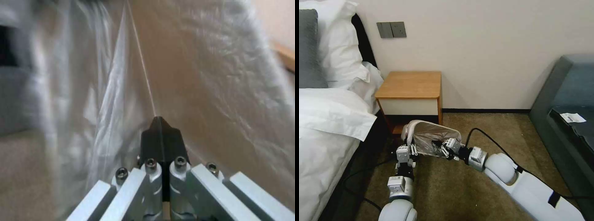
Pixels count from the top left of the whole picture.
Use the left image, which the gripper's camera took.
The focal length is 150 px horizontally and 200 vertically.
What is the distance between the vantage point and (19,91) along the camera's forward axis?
0.46 metres

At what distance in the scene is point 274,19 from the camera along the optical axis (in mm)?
546

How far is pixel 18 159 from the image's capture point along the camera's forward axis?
0.47 m

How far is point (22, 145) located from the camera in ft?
1.64

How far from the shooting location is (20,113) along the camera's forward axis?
1.620 ft

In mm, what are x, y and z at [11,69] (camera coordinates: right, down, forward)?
(-390, -92, 425)

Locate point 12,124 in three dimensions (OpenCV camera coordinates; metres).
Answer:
(-0.450, 0.033, 0.496)

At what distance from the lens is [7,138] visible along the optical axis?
1.634 feet

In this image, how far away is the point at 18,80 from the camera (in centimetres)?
44.8

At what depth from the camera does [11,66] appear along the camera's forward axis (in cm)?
42.2
